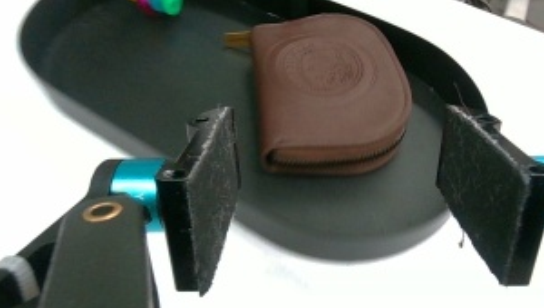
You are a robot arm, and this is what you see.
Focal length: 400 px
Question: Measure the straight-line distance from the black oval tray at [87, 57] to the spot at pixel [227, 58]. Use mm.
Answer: roughly 96 mm

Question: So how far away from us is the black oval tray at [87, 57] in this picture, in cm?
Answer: Its depth is about 28.2 cm.

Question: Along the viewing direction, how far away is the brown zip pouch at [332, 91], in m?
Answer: The camera is 0.212 m from the brown zip pouch at [332, 91].

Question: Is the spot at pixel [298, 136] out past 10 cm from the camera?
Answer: yes

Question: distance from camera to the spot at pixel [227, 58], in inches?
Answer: Depth: 10.9 in.

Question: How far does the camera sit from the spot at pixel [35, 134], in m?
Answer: Roughly 0.243 m.

